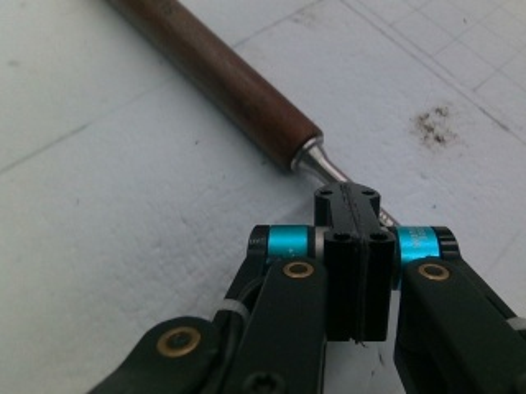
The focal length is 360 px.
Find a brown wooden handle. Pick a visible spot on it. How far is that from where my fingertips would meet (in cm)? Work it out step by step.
Where the fingertips would meet: pixel (339, 220), depth ≈ 11.4 cm
Brown wooden handle: pixel (272, 120), depth ≈ 10.4 cm
Ahead = object depth − fingertip depth = 10.4 − 11.4 = -1.0 cm
Right of the fingertips ≈ -2.0 cm
Down from the fingertips ≈ -3.0 cm
Straight-line distance = √(ahead² + right² + down²) = √((-1.0)² + (-2.0)² + (-3.0)²) = 3.7 cm
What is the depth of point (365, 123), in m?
0.133
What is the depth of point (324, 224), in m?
0.093
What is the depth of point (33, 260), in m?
0.097
